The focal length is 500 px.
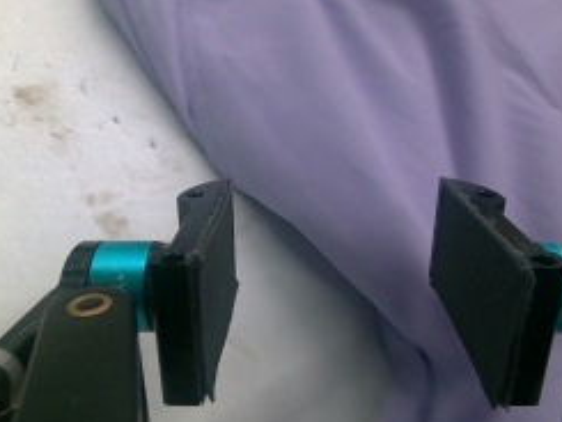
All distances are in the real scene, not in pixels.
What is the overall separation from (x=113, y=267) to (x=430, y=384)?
8.6 cm

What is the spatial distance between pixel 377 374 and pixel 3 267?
0.097m

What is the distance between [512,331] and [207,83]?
122mm

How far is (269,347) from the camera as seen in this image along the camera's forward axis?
13.1cm

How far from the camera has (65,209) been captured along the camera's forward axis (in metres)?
0.135

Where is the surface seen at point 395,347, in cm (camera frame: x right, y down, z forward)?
(3.1, 3.6, 13.2)

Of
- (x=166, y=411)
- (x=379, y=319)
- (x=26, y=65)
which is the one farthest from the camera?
(x=26, y=65)

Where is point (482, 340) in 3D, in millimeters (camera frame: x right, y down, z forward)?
(35, 23, 86)

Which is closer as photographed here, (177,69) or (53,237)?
(53,237)

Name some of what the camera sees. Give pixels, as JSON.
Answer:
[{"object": "shorts", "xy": [448, 113]}]

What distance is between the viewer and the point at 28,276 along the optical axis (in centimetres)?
12.2

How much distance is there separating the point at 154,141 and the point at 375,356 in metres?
0.093

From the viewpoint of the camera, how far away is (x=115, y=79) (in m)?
0.167

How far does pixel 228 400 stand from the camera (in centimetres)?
12.0

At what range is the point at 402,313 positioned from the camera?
0.433 ft

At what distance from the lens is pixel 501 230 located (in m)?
0.082

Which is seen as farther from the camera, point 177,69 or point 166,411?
point 177,69

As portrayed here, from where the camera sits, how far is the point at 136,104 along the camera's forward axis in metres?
0.164
